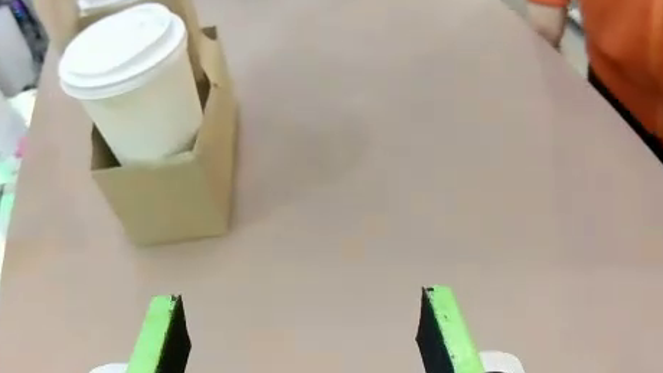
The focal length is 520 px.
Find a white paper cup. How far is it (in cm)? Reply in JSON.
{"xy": [126, 68], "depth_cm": 31.4}
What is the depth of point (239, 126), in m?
0.510
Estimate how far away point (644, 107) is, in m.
0.449
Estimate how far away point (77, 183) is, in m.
0.498
